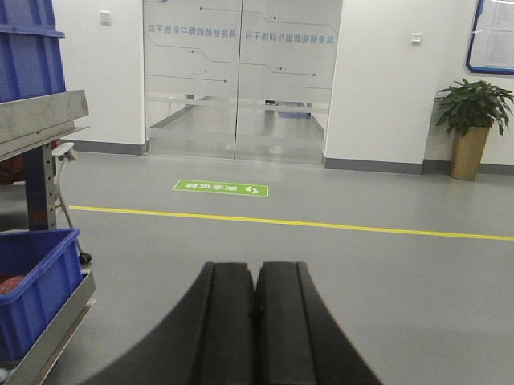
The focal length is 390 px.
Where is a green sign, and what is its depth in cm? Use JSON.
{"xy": [221, 188], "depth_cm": 319.5}
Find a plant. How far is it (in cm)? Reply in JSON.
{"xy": [470, 120], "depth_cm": 368.4}
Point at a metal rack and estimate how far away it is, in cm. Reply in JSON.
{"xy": [40, 120], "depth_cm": 86.4}
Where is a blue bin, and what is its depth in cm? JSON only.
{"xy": [36, 281], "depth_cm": 93.6}
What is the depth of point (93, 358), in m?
1.362
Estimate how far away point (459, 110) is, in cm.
371.5
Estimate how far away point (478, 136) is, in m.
3.788
